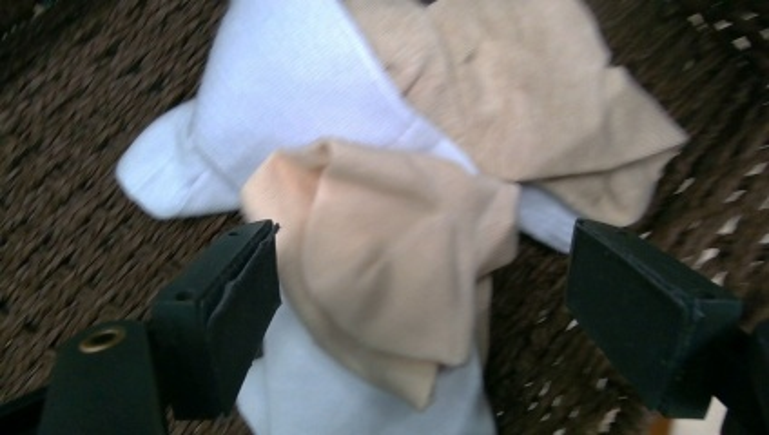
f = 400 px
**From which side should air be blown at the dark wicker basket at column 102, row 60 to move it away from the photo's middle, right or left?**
right

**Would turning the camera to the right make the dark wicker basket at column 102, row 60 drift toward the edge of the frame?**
yes

